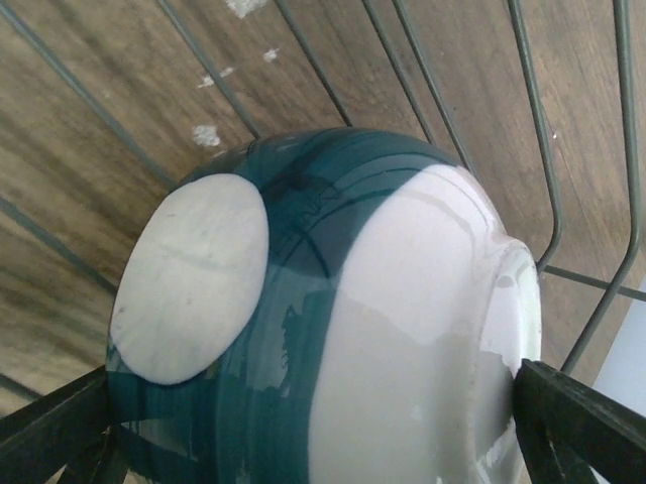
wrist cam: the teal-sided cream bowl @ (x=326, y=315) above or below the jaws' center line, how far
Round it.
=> 0.03 meters up.
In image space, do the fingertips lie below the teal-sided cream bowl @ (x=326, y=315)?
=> Yes.
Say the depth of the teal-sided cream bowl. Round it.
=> 0.06 meters.
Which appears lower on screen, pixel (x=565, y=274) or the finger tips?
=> The finger tips.
